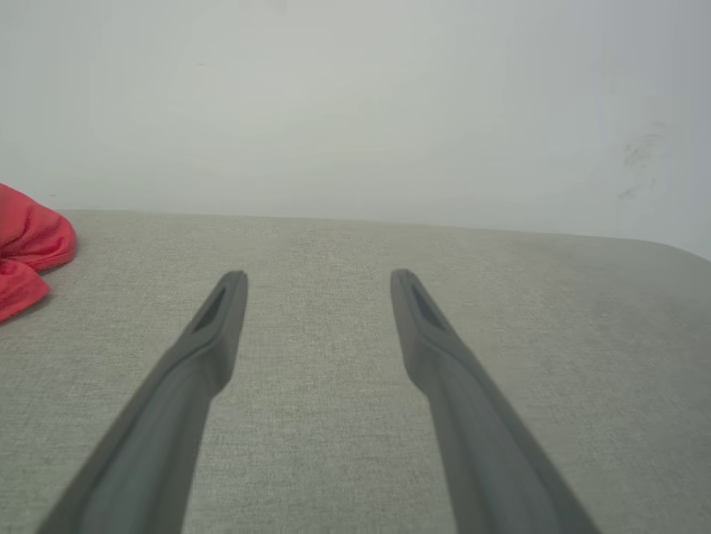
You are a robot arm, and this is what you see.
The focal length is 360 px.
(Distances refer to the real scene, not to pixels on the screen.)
Pixel column 54, row 446 is how far from pixel column 70, row 114? Answer: roughly 0.547 m
Less than 0.24 m between the lens and pixel column 160, row 176? Answer yes or no. Answer: no
Please tell me the depth of pixel column 143, row 164 as seen from the camera. Answer: roughly 0.569 m
Say the depth of pixel column 54, row 446. Answer: roughly 0.176 m
Next, the distance between pixel column 675, row 449 and pixel column 160, row 176. Answer: roughly 0.696 m
